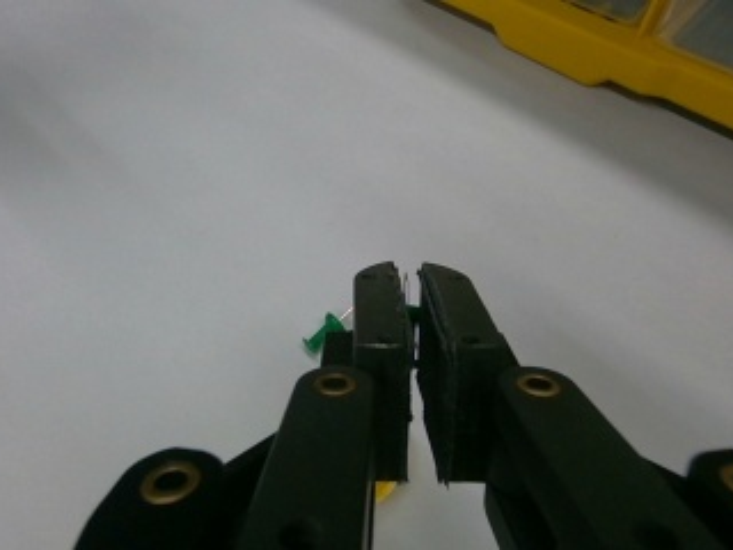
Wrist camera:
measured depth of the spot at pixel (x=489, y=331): 8cm
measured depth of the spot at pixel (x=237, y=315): 17cm
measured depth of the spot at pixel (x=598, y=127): 22cm
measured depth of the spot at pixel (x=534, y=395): 7cm
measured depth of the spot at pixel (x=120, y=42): 27cm
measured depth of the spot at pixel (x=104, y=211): 20cm
